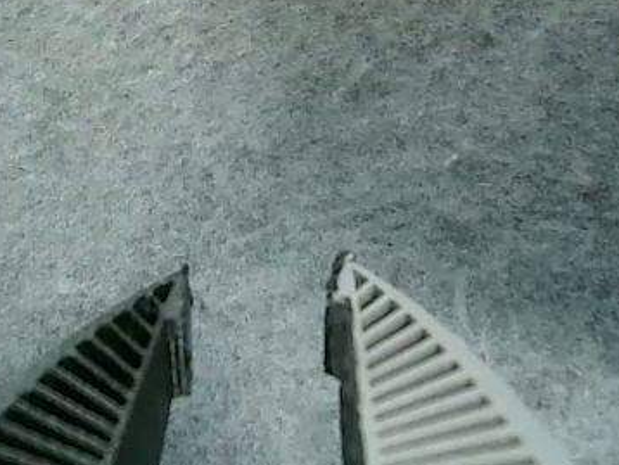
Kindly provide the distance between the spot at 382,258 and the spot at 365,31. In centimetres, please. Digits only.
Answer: 8.8
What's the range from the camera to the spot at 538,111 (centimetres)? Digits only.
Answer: 23.0
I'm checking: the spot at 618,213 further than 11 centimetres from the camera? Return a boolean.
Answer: true
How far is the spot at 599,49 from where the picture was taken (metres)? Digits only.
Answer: 0.238
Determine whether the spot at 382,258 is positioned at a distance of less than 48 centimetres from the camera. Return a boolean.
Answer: true
